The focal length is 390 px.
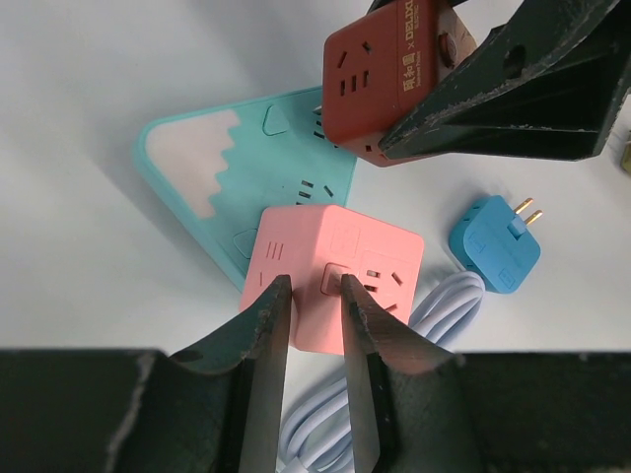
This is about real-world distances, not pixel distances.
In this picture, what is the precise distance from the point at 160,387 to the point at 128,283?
0.657ft

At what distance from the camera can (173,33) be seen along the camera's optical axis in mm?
226

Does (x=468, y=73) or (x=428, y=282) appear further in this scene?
(x=428, y=282)

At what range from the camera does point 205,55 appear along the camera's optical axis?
232 millimetres

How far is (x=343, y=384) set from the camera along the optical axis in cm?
24.4

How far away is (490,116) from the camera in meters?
0.135

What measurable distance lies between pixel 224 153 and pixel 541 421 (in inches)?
7.20

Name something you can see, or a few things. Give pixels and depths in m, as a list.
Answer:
- red socket cube (385, 80): 0.160 m
- pink socket cube (385, 251): 0.167 m
- teal mountain-shaped power strip (197, 168): 0.186 m

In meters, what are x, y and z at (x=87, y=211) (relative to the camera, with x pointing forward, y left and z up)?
(0.210, 0.126, 0.014)

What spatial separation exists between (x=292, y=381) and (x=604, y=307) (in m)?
0.286

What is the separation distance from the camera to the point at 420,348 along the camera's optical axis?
78 mm

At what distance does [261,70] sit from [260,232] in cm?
11.5

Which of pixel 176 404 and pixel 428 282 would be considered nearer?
pixel 176 404

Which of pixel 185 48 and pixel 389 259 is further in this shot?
pixel 185 48

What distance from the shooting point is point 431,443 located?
44 mm

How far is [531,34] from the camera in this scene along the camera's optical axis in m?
0.099

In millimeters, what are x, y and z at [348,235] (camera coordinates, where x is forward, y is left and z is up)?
(157, -12, 1)

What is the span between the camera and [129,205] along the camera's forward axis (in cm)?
21.7
